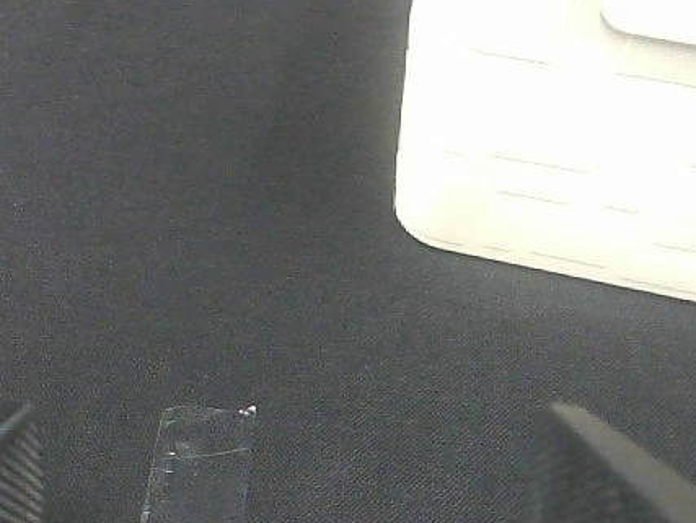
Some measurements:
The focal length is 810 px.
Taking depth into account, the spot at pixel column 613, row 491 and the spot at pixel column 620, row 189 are 31 cm apart.
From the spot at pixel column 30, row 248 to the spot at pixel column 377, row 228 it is 19 cm.
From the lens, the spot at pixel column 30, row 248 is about 43 cm away.
